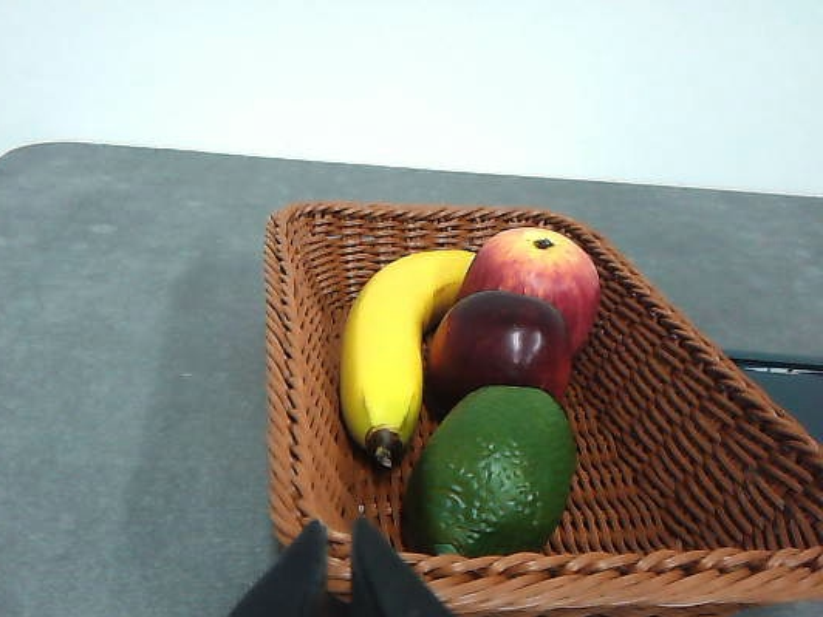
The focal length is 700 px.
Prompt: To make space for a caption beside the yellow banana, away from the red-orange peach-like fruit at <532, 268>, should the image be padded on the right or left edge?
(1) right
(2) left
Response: (2)

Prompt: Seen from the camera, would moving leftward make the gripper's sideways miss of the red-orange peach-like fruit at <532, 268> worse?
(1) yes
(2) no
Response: (1)

